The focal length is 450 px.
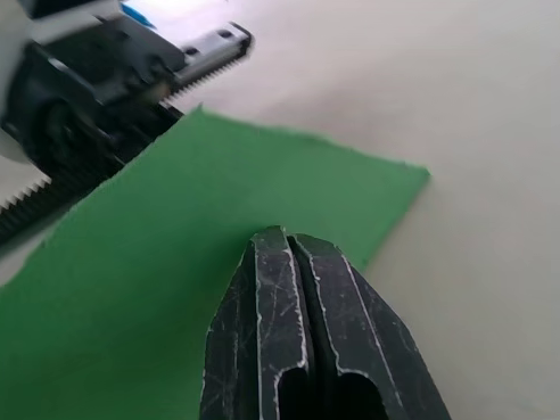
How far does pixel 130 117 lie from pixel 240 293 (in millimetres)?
82

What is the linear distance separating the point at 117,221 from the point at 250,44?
10.3cm

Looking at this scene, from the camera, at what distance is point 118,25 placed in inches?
5.52

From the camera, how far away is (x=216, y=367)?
0.061 m

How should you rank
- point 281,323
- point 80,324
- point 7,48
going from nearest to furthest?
point 281,323 < point 80,324 < point 7,48

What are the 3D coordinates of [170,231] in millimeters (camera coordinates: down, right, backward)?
(5, -25, -99)

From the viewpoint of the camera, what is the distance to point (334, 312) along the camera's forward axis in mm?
66

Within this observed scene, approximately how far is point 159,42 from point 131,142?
0.034 m

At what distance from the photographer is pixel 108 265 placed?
92 millimetres

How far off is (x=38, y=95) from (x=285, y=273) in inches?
4.09

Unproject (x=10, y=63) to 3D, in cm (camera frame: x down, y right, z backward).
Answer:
(-4.5, -8.3, -13.1)

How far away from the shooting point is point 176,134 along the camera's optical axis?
0.117m

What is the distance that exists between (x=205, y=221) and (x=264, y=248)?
2.8cm

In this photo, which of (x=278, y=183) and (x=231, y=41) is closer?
(x=278, y=183)

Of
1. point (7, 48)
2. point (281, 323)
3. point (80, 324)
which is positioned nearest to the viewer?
point (281, 323)

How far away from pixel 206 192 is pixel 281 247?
0.035 metres

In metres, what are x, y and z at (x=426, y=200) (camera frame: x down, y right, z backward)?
(-0.003, 0.048, -0.149)

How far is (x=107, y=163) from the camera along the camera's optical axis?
139 mm

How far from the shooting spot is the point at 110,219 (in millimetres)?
97

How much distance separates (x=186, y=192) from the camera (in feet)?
0.357

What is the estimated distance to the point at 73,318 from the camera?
8.8 cm

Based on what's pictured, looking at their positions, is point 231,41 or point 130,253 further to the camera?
point 231,41

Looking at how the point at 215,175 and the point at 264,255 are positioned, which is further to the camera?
the point at 215,175
